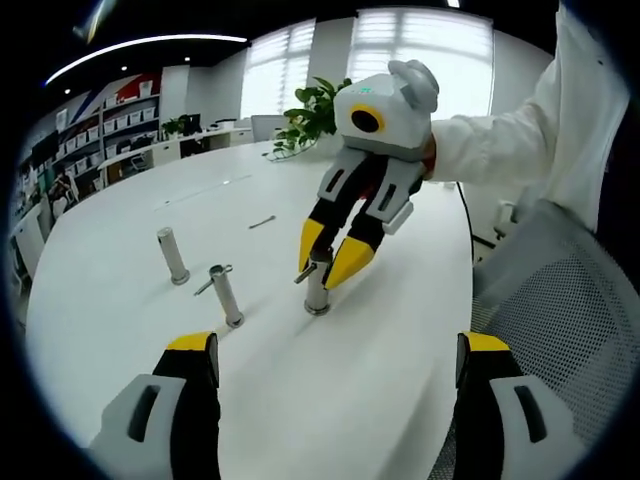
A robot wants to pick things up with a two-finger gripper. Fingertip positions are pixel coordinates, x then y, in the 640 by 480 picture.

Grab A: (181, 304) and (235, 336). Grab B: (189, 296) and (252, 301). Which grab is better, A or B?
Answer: B

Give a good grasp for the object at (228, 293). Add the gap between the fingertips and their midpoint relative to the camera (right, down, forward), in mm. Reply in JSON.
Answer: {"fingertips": [[194, 290], [259, 301]], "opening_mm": 64, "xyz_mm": [-91, 44, 157]}

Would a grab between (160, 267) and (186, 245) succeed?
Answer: Yes

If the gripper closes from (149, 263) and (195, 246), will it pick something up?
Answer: Yes

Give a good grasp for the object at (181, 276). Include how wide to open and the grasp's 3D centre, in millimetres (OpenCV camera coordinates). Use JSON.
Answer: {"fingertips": [[156, 262], [187, 248]], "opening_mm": 42, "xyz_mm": [-179, 13, 185]}

